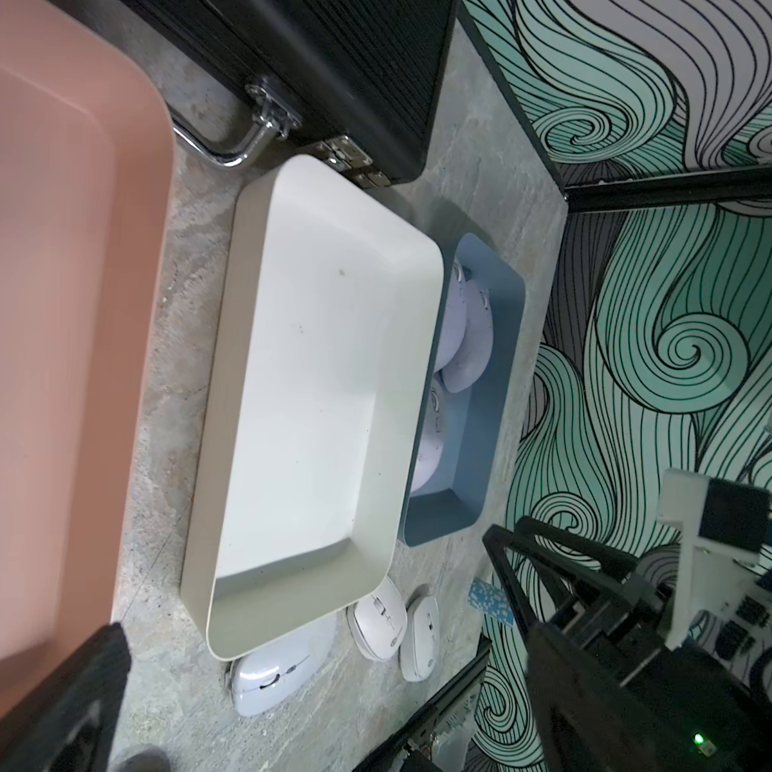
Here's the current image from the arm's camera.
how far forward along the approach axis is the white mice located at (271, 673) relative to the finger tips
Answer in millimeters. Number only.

130

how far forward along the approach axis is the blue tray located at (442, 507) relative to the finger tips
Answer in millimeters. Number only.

322

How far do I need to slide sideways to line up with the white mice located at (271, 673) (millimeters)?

39 to the left

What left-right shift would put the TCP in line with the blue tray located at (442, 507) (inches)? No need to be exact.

5 to the right

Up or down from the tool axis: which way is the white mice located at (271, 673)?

down

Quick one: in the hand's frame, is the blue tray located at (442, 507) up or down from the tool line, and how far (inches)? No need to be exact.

10 down

